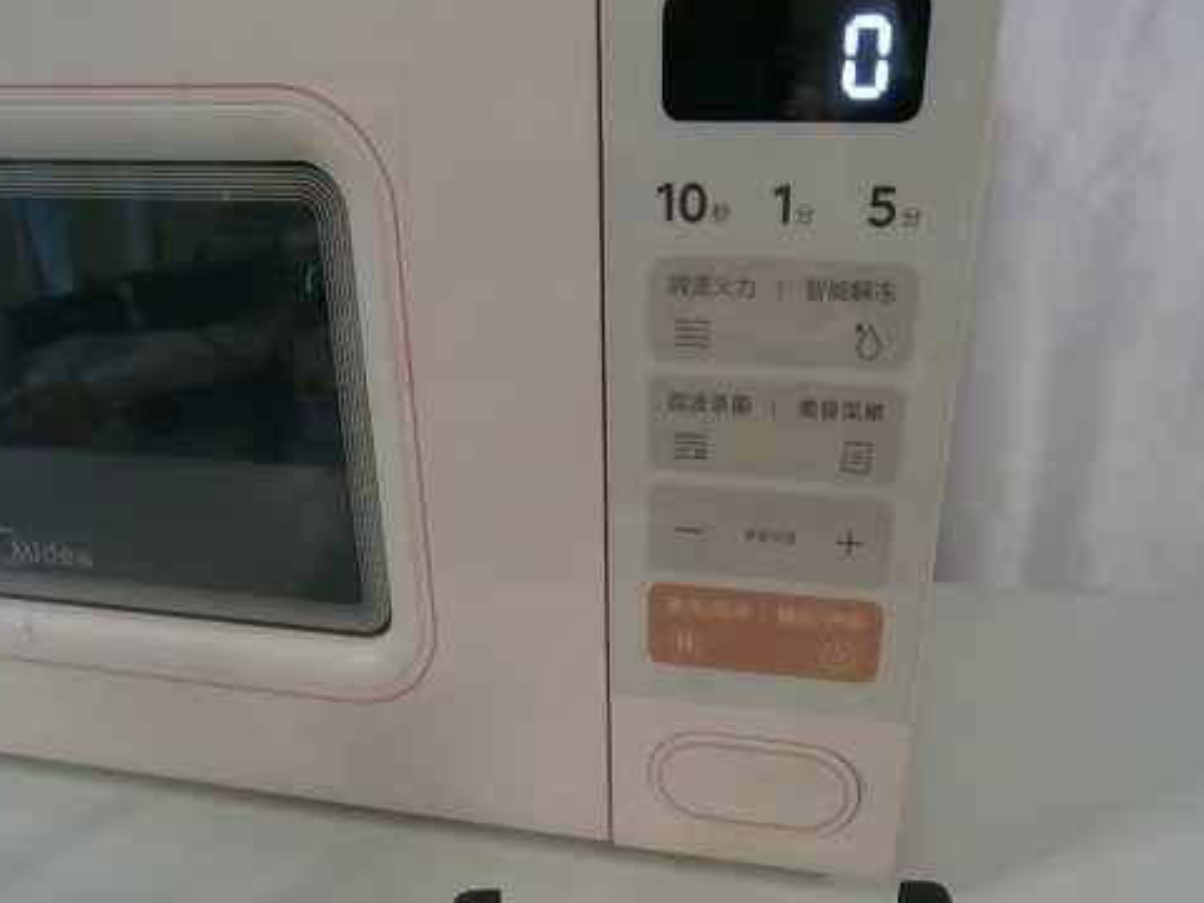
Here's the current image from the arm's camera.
* **the button at pixel (763, 783) real-world length:** 5.7 cm
* **range to the button at pixel (763, 783):** 26.8 cm
